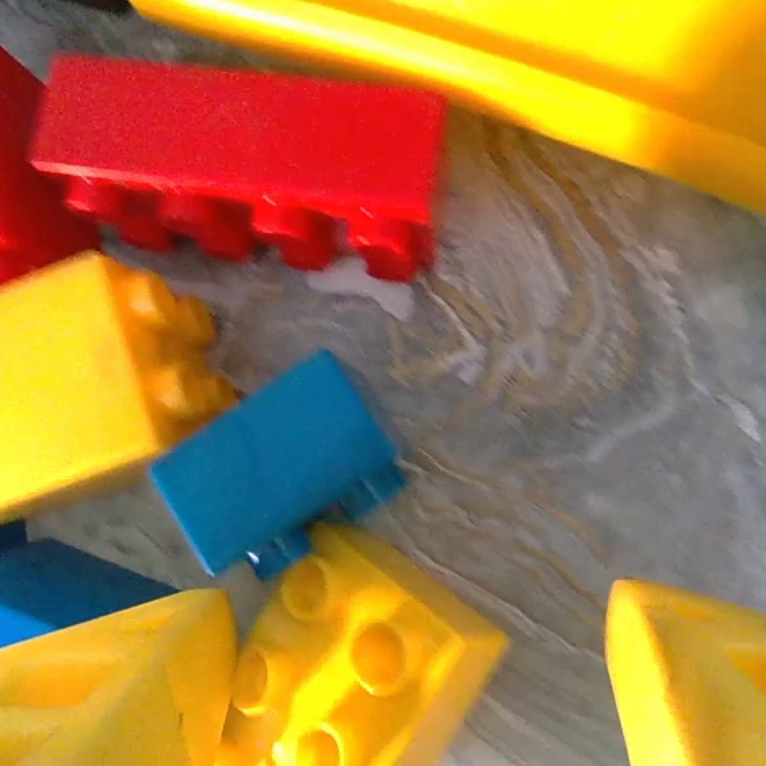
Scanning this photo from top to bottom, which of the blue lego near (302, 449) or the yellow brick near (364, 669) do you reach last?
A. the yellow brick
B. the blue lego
A. the yellow brick
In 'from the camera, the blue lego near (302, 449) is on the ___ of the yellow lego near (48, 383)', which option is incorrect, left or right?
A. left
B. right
A. left
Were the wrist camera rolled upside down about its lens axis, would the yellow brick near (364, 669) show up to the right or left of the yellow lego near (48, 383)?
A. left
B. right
A. left
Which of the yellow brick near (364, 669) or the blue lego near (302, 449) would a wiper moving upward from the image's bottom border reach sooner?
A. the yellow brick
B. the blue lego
A. the yellow brick
